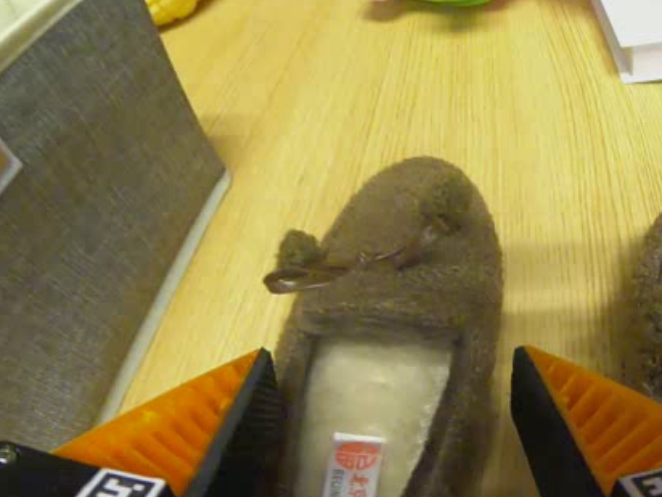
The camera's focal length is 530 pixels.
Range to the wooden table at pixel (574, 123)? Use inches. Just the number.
11.7
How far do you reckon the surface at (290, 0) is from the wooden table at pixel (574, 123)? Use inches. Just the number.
12.8
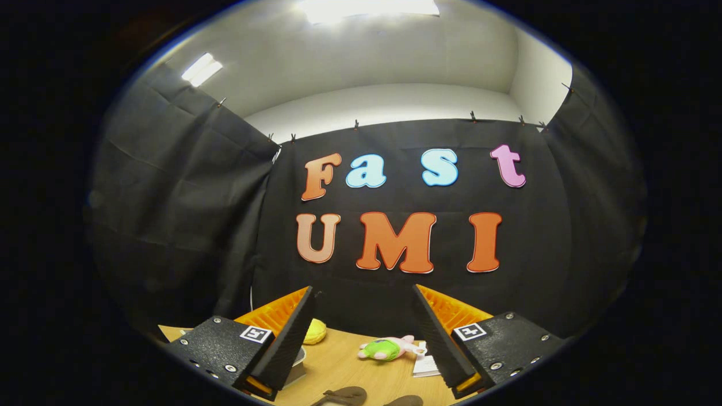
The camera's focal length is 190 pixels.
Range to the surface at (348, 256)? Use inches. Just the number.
34.8
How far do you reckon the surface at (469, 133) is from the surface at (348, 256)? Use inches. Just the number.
41.9
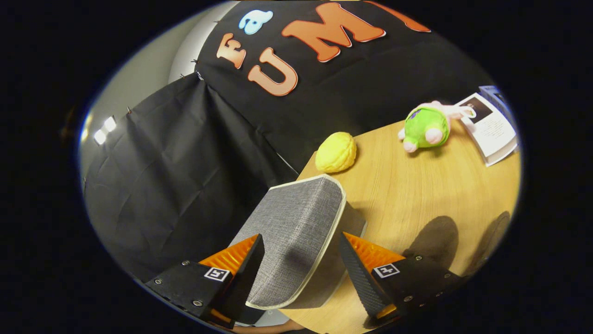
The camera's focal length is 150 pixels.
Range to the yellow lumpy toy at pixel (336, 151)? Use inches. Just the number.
18.3
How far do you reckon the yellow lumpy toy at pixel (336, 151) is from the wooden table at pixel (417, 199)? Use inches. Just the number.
11.6
